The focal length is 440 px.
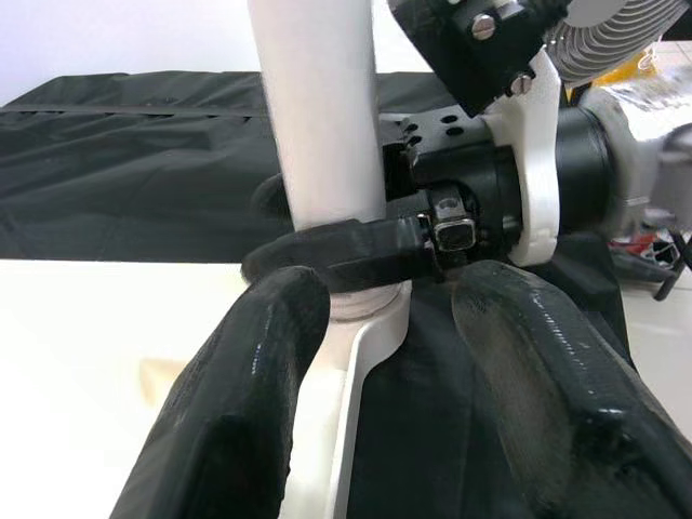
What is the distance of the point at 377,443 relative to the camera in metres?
0.20

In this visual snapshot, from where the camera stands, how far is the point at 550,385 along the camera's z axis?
0.199 ft

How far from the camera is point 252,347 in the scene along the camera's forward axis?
6.5cm

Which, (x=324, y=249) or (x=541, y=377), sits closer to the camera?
(x=541, y=377)

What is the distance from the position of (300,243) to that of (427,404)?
0.346 ft

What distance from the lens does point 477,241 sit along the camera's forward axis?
0.498 feet

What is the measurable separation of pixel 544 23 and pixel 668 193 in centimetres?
7.7

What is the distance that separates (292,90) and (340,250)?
5.6 cm

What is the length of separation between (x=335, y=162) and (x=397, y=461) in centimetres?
12.9

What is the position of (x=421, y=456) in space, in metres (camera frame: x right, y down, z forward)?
(0.032, 0.085, 0.189)

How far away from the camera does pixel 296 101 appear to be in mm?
146

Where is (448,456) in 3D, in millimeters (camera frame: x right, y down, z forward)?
(43, 85, 188)

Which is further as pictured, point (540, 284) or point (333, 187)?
point (333, 187)

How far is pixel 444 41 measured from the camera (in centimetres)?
12.2

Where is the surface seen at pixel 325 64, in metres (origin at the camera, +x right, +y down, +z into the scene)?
(-0.007, -0.063, 0.139)

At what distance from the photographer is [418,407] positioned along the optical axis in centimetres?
20.6

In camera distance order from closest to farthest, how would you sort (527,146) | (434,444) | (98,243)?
(527,146) < (434,444) < (98,243)

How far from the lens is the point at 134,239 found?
0.31 meters

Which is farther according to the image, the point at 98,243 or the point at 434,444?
the point at 98,243

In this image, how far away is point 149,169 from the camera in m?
0.38

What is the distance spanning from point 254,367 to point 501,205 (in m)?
0.11

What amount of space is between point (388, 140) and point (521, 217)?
0.06m

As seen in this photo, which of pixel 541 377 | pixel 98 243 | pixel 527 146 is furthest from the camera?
pixel 98 243
